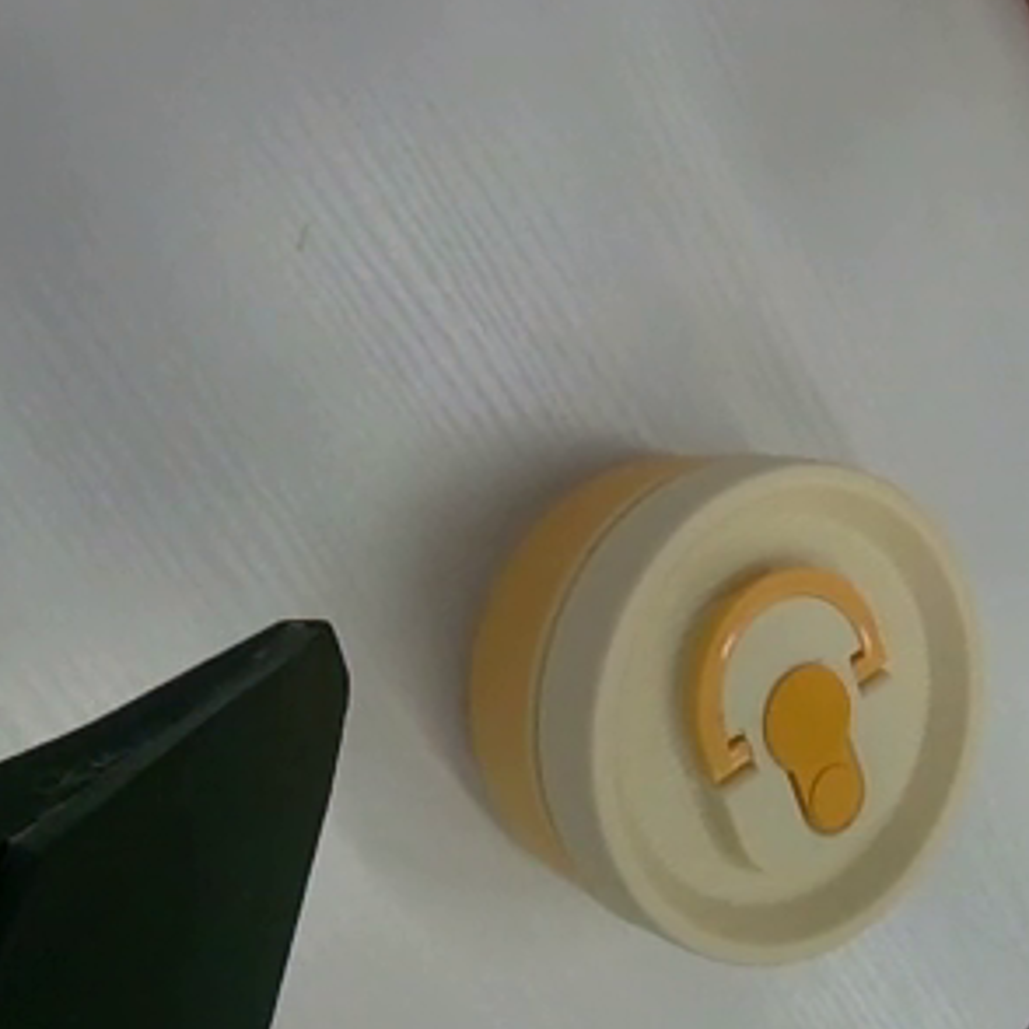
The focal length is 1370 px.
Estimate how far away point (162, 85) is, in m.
0.283
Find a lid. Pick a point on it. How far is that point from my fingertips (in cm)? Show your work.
Where the fingertips would meet: at (723, 654), depth ≈ 14.9 cm
Lid: at (761, 652), depth ≈ 30.3 cm
Forward = object depth − fingertip depth = 30.3 − 14.9 = 15.4 cm
Right of the fingertips ≈ 0.9 cm
Down from the fingertips ≈ 1.9 cm
Distance = √(forward² + right² + down²) = √(15.4² + 0.9² + 1.9²) = 15.5 cm
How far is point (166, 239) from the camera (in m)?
0.286
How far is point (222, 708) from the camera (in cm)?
11.6
